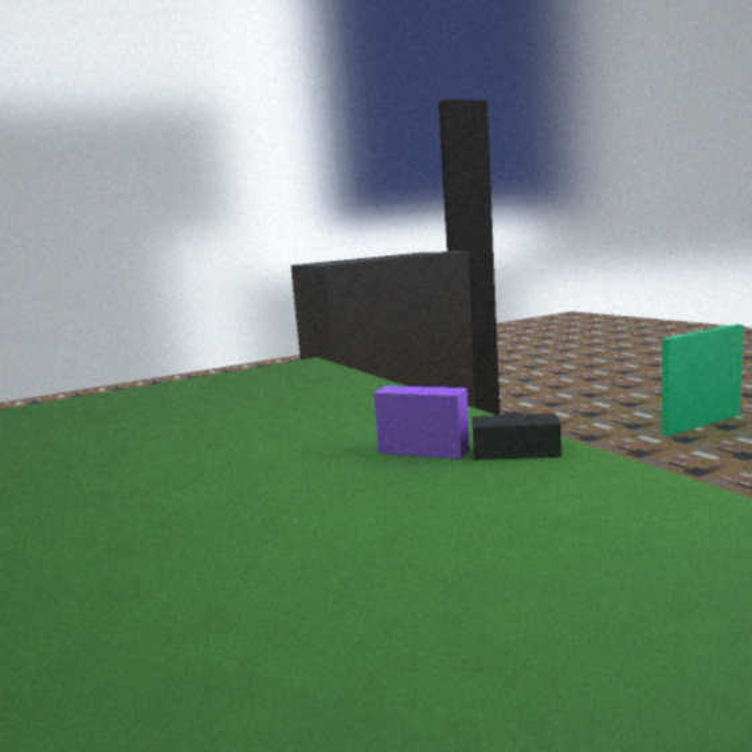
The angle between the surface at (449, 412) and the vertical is 0 degrees.
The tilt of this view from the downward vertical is 78 degrees.
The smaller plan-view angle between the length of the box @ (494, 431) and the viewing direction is 82 degrees.
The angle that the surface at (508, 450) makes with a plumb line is 0 degrees.
